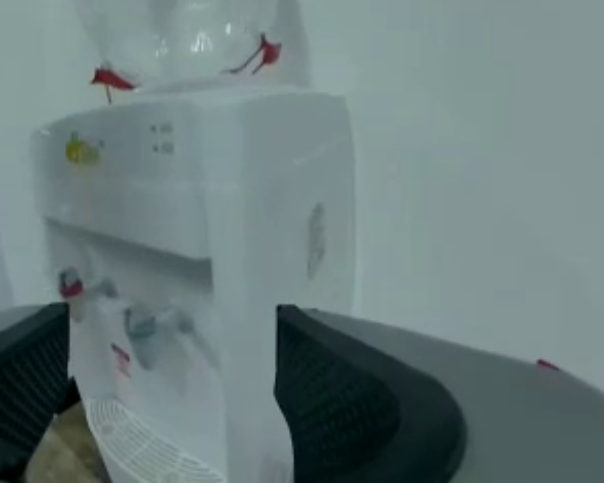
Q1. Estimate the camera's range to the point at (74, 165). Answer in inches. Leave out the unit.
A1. 8.0

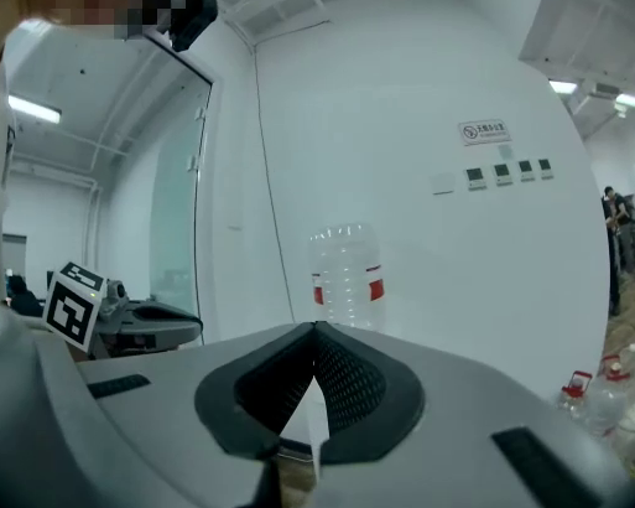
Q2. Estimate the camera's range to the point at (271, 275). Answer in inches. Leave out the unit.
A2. 34.9

